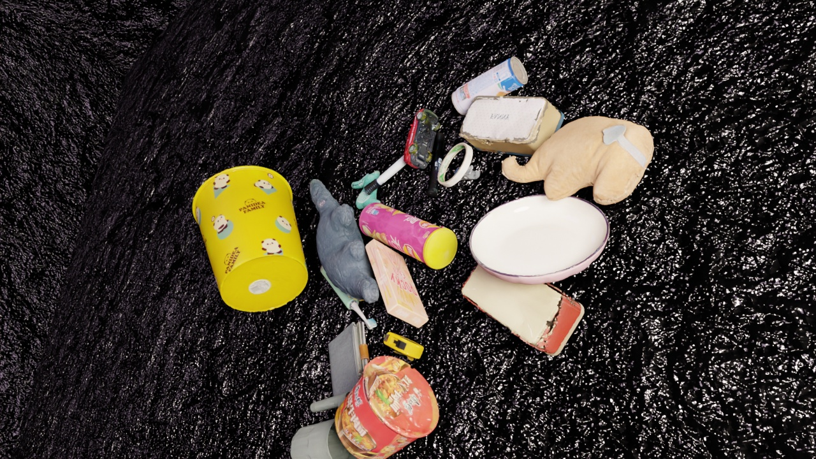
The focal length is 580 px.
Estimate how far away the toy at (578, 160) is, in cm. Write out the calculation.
Edge pixels: (501, 161), (643, 175)
True span: about 20.8 cm
Apparent span = sqrt((643 - 501)^2 + (175 - 161)^2) = 143 px
Depth = focal length * true span / apparent span = 580 * 20.8 / 143 = 84.4 cm
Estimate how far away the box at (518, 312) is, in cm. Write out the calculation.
Edge pixels: (472, 271), (570, 336)
True span: about 16.8 cm
Apparent span = sqrt((570 - 472)^2 + (336 - 271)^2) = 118 px
Depth = focal length * true span / apparent span = 580 * 16.8 / 118 = 82.6 cm
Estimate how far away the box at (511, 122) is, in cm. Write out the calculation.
Edge pixels: (461, 126), (560, 126)
True span: about 16.8 cm
Apparent span = 560 - 461 = 99 px
Depth = focal length * true span / apparent span = 580 * 16.8 / 99 = 98.4 cm
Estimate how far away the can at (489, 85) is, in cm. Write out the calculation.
Edge pixels: (453, 105), (524, 68)
True span: about 14.6 cm
Apparent span = sqrt((524 - 453)^2 + (105 - 68)^2) = 80 px
Depth = focal length * true span / apparent span = 580 * 14.6 / 80 = 105.8 cm
